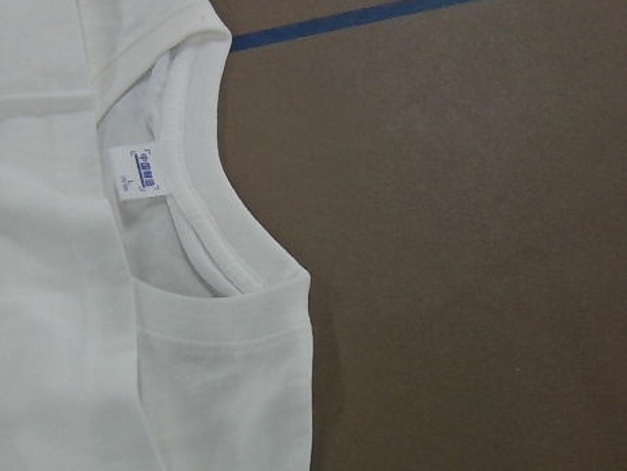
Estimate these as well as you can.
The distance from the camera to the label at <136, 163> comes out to 0.311 metres.
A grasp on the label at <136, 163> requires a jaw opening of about 0.024 metres.
